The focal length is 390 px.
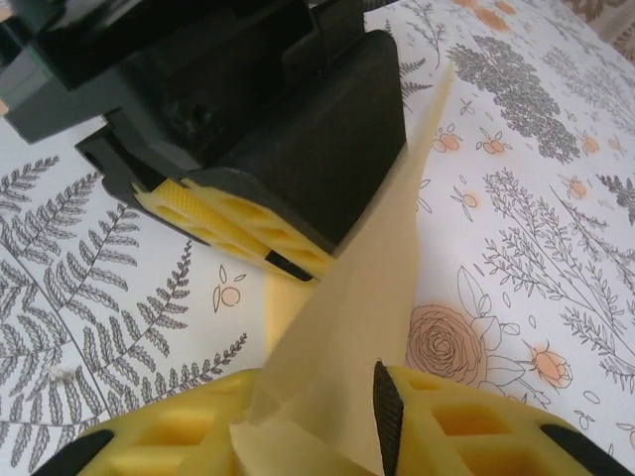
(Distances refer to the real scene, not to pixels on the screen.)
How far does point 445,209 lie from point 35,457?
19.2 centimetres

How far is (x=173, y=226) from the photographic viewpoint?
11.8cm

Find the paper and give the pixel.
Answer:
(367, 297)

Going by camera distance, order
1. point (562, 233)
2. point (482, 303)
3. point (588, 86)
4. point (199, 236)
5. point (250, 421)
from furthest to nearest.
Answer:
point (588, 86) > point (562, 233) > point (482, 303) > point (199, 236) > point (250, 421)

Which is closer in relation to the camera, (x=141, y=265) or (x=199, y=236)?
(x=199, y=236)

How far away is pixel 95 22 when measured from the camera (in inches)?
2.41

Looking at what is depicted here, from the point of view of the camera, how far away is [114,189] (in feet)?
0.347

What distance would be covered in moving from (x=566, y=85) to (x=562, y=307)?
217 millimetres

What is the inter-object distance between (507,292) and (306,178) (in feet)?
0.501

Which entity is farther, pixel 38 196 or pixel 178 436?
pixel 38 196

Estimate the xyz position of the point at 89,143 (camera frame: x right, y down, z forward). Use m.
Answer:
(-0.055, -0.023, 0.092)

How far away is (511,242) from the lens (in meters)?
0.207

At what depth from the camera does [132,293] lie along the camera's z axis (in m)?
0.137

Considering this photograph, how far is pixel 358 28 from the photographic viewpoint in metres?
0.093

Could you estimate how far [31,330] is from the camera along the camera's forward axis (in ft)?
0.402

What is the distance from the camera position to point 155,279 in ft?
0.467

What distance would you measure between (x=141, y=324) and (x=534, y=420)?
0.120m

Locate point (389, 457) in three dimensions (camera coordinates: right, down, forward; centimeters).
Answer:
(1.4, 4.5, 7.8)
